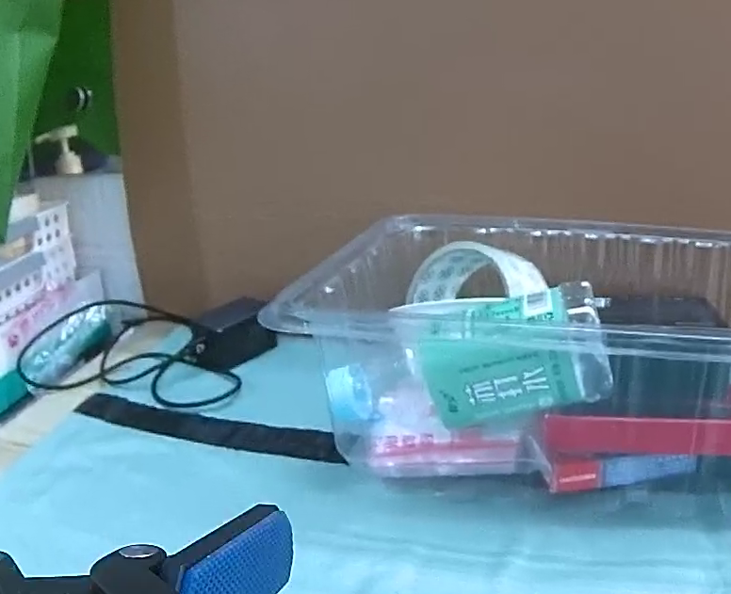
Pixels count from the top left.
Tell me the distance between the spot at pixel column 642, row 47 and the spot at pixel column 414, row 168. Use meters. 0.19 meters
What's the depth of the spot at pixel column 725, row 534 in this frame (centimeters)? 33 centimeters
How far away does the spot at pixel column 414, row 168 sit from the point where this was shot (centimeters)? 54 centimeters
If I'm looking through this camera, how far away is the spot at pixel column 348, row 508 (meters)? 0.39 meters
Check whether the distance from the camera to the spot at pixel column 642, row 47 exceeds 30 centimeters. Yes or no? Yes
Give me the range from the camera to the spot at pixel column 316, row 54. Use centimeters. 53 centimeters
